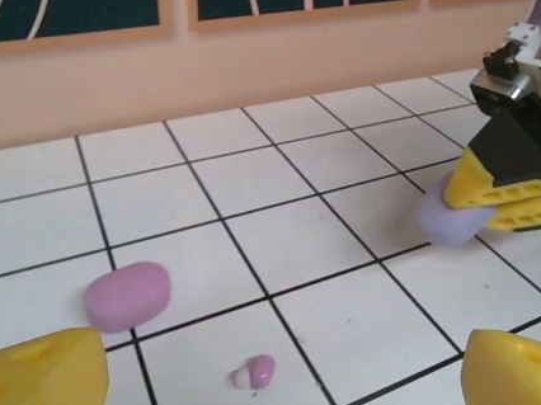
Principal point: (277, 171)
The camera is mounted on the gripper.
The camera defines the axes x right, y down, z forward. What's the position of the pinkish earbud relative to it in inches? (-0.5, 4.9, 12.2)
